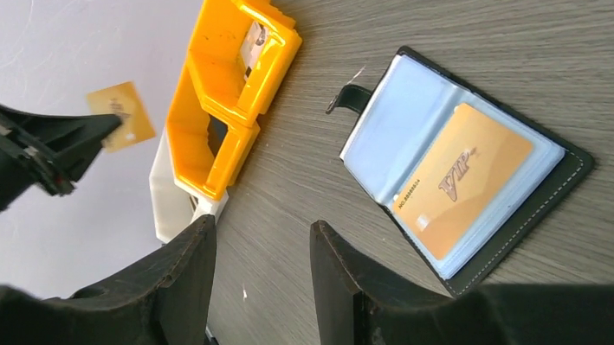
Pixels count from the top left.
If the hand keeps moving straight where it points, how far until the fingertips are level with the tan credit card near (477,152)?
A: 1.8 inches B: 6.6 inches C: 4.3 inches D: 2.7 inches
D
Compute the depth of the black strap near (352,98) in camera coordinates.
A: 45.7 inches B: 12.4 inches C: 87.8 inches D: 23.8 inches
B
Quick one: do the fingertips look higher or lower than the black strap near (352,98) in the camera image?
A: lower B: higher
A
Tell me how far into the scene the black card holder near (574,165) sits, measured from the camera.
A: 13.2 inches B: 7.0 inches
B
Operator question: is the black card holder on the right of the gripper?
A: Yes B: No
A
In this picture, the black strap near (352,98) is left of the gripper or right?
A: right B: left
A
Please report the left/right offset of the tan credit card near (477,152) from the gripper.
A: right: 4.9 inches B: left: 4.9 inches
A
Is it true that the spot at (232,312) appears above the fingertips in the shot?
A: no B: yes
A
